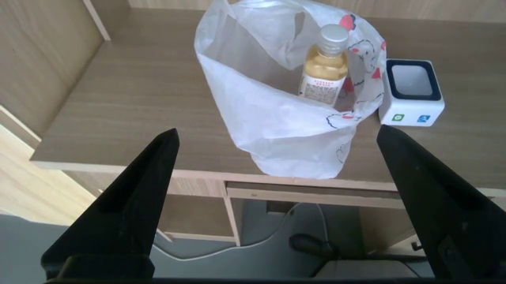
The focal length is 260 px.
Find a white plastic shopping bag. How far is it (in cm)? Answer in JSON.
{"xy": [261, 102], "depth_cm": 31.1}
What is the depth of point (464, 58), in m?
0.593
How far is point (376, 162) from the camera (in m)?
0.438
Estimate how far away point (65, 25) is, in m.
0.508
